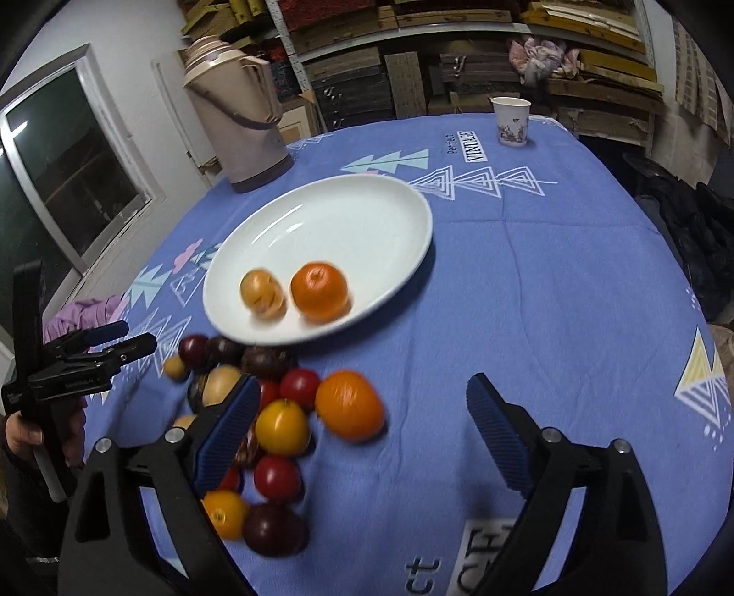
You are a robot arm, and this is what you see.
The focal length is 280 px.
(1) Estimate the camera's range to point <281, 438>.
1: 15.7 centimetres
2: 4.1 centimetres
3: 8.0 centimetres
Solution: 1
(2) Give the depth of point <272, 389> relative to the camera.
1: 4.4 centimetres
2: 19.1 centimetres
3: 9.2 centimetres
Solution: 2
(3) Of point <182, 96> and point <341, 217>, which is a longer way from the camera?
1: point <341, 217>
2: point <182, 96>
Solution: 2
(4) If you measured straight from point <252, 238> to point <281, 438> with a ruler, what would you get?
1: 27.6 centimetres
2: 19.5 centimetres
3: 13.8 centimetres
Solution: 1
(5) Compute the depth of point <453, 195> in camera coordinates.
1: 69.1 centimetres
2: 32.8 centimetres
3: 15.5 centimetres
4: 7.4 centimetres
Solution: 2
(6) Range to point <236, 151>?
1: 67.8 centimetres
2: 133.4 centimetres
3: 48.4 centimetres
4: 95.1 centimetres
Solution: 3
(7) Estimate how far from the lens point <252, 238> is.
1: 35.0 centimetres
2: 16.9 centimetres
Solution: 1
